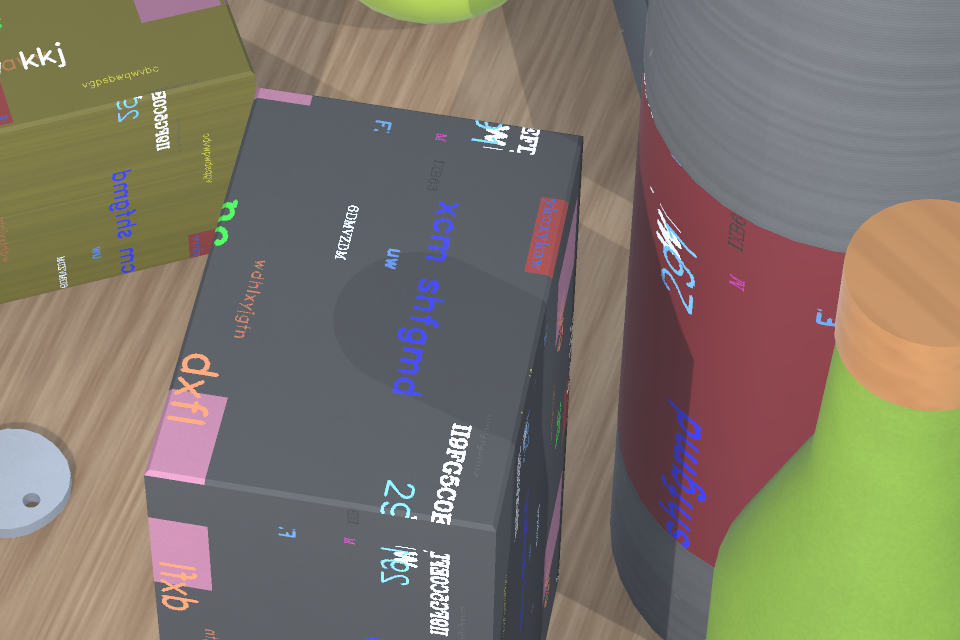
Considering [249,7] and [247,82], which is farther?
[249,7]

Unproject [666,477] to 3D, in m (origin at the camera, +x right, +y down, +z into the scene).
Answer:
(0.039, 0.033, 0.789)

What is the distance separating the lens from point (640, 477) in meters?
0.803

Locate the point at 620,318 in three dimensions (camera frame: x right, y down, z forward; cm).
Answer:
(3.3, 0.0, 88.8)

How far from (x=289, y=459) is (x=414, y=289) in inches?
1.74

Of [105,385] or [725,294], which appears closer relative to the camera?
[725,294]

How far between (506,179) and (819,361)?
0.233 ft

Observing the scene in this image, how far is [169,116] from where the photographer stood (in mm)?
854

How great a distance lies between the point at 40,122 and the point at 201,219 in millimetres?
58

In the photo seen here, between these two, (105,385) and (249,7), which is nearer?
(105,385)

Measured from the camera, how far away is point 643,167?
0.739 metres

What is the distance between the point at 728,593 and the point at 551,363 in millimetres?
78

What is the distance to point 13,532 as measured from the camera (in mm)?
846

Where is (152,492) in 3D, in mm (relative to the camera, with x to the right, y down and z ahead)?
(-58, 31, 677)

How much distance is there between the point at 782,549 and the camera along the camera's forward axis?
65.3 cm

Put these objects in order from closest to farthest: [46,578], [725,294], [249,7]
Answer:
1. [725,294]
2. [46,578]
3. [249,7]

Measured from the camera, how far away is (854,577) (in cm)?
64.3

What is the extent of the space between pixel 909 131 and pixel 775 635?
93 millimetres

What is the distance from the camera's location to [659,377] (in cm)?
76.9

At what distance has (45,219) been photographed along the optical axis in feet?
2.849

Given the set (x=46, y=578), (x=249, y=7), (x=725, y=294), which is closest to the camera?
(x=725, y=294)

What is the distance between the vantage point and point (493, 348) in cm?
69.0

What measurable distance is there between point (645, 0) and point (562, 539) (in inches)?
5.42
